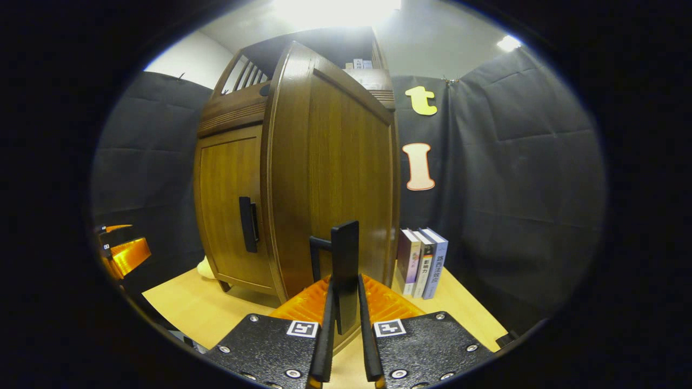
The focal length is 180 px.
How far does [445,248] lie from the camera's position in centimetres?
42.6

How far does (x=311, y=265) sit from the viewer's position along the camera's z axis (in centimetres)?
14.8

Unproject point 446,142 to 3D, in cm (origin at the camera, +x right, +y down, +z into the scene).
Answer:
(66.1, -42.2, 97.0)

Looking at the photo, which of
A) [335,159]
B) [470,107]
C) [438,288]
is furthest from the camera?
[470,107]

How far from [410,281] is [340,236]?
52.9 cm

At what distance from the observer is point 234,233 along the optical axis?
0.353 metres

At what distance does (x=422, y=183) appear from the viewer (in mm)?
1035

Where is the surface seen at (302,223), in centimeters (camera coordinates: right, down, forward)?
(-3.9, 2.5, 14.5)

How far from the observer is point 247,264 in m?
0.359

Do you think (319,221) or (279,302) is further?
(279,302)

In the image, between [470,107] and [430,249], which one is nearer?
[430,249]

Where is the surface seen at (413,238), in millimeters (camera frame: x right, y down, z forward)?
(212, 145, 515)

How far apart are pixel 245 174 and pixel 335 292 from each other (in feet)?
1.121

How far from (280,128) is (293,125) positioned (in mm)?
14

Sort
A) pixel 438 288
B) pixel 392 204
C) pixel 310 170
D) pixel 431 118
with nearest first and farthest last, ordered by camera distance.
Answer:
pixel 310 170 < pixel 392 204 < pixel 438 288 < pixel 431 118

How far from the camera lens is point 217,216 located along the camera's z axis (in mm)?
355

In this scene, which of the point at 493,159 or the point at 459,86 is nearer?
the point at 493,159

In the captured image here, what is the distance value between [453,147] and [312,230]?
3.727 ft

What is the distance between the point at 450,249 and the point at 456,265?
117 millimetres

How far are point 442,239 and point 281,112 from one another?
51.8 cm

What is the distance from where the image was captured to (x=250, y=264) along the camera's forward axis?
14.06 inches

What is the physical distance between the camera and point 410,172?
3.434 ft

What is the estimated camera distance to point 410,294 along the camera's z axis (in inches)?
19.90
